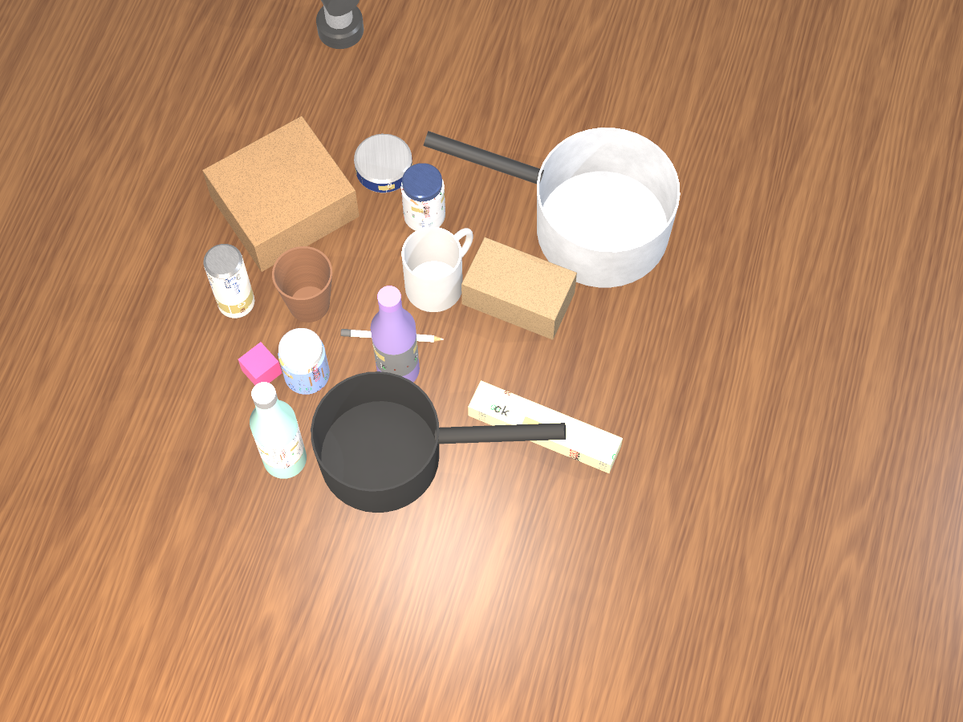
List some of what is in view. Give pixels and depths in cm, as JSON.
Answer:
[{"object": "can", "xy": [229, 281], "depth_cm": 219.4}]

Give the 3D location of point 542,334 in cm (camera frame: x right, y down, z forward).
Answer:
(8.6, -3.7, 228.8)

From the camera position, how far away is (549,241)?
7.487ft

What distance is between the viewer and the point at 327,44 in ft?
8.143

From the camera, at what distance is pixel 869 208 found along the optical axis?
2.372 m

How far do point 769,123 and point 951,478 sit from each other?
60.3 cm

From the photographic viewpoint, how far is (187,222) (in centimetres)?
236.7

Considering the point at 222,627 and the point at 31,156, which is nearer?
the point at 222,627

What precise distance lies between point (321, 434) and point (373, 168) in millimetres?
419

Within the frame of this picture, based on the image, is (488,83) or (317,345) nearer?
(317,345)

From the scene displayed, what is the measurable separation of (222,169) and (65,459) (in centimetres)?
46.5

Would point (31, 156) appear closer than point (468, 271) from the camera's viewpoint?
No

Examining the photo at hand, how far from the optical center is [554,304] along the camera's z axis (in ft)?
7.340

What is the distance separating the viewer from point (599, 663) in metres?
2.101

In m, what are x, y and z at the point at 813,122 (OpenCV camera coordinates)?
(0.500, -0.360, 2.433)

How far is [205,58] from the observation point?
97.73 inches

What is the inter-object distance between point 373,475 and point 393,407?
0.336ft

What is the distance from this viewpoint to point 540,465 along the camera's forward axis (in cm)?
221.2
